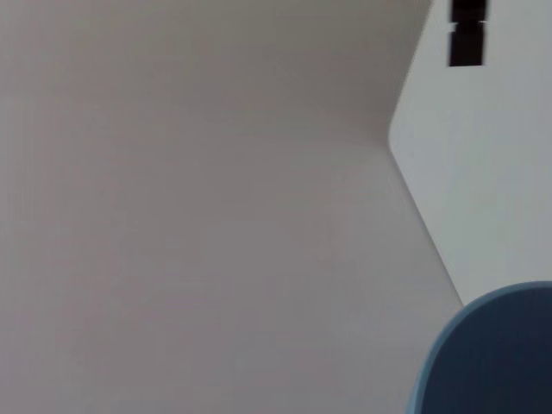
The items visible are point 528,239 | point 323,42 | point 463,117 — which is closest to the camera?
point 528,239

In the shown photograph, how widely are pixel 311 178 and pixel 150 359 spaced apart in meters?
0.302

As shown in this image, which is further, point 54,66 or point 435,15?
point 54,66

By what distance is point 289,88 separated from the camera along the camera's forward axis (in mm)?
795

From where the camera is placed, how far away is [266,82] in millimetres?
799

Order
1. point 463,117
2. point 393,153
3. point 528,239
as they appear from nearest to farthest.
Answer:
point 528,239
point 463,117
point 393,153

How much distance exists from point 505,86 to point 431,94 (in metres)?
0.138

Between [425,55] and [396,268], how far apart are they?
0.837ft

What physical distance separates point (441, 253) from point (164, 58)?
50.1cm

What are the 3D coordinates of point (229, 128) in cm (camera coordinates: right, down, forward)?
(-5.4, -10.9, 70.3)

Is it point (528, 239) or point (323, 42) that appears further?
point (323, 42)

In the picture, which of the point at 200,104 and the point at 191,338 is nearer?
the point at 191,338

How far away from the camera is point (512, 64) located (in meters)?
0.460

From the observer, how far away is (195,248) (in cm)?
54.5

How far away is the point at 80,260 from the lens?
51.6 cm

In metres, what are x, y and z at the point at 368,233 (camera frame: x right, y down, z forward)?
(0.111, 0.027, 0.595)

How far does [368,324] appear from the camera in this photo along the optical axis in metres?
0.504

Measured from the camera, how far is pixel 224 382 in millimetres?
443

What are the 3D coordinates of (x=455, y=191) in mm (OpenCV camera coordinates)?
(194, -19, 552)

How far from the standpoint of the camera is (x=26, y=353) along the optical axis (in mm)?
442

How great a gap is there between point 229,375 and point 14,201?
30.1 centimetres

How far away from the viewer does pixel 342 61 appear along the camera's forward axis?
862 mm

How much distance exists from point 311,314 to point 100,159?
0.311 metres
